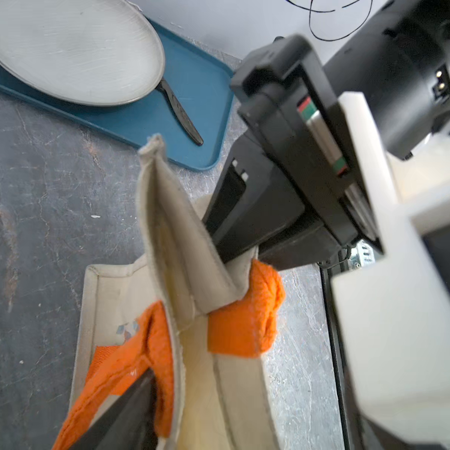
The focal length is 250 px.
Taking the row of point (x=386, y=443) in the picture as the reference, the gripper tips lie above it.
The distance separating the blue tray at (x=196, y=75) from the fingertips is 45 centimeters.
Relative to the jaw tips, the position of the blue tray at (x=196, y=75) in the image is higher.
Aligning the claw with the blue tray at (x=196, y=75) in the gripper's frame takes 10 centimeters left and 11 centimeters up.
